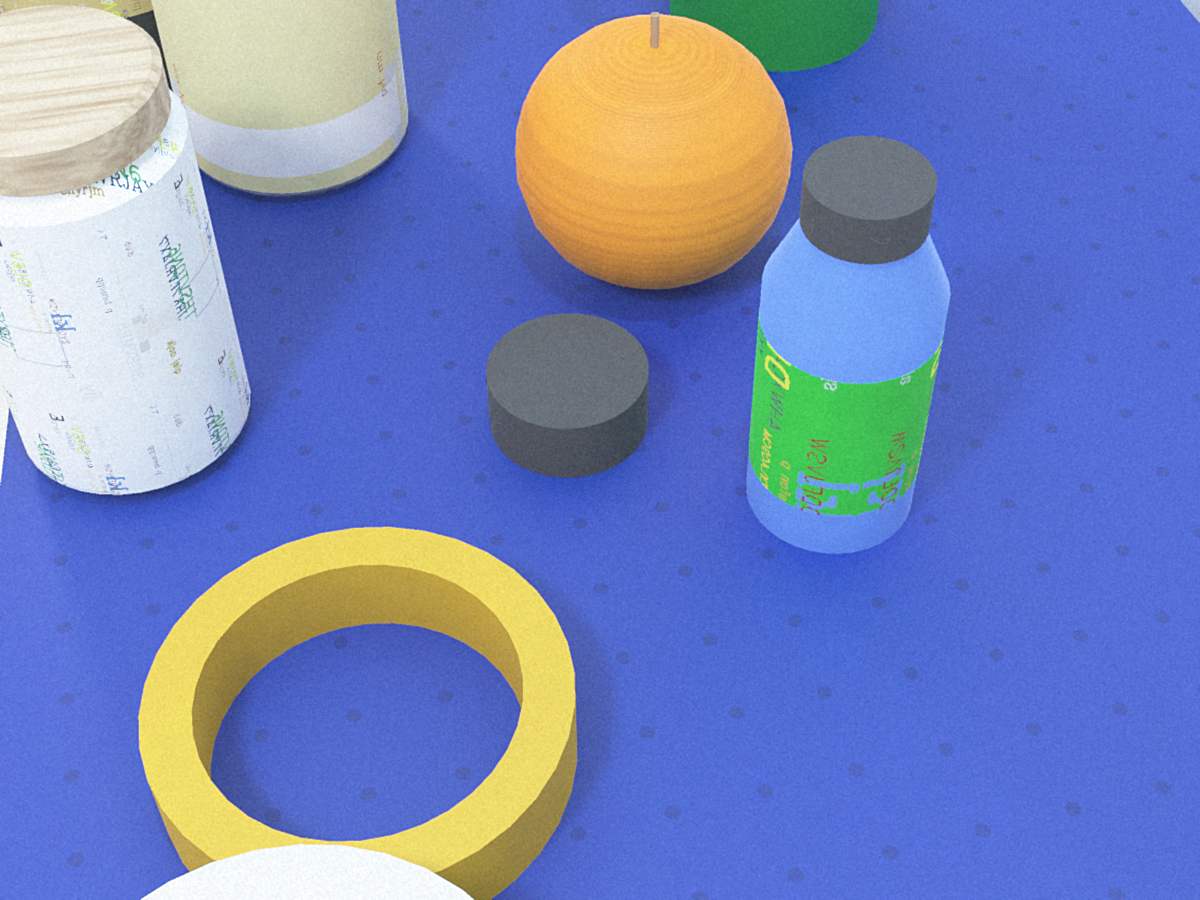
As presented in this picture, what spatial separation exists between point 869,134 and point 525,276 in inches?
5.19

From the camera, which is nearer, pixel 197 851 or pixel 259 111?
pixel 197 851

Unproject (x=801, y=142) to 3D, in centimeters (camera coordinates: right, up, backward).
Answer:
(6.7, 10.2, -56.8)

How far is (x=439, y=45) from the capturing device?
60.8 centimetres

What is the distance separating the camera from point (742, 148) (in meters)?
0.473

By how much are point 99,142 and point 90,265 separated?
32 mm

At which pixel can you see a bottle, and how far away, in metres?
(847, 349), 0.396 metres

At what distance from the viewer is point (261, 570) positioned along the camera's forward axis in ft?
1.374

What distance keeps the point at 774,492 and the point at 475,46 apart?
0.241 meters

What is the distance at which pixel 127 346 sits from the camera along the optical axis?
424mm

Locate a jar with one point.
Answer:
[108,261]

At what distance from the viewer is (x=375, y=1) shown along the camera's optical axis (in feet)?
1.702

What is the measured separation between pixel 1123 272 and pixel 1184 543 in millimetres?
107

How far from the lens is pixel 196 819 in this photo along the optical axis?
373 mm

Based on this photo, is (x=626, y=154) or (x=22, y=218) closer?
(x=22, y=218)

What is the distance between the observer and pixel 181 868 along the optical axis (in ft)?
1.285

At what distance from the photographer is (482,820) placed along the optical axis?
1.220 ft

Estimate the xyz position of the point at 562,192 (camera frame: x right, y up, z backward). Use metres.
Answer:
(-0.010, 0.072, -0.479)

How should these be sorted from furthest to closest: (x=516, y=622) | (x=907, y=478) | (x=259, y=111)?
(x=259, y=111)
(x=907, y=478)
(x=516, y=622)
